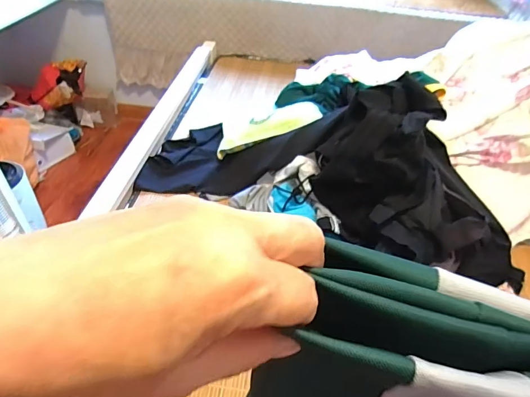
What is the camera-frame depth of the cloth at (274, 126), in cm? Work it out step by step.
Edge pixels: (216, 153), (321, 112)
True size parallel to the image plane ≈ 28.6 cm
Size in pixels = √((321 - 216)² + (153 - 112)²) = 113 px
Focal length ≈ 380 px
Distance = focal length · true size / size in pixels = 380 · 28.6 / 113 = 96.2 cm
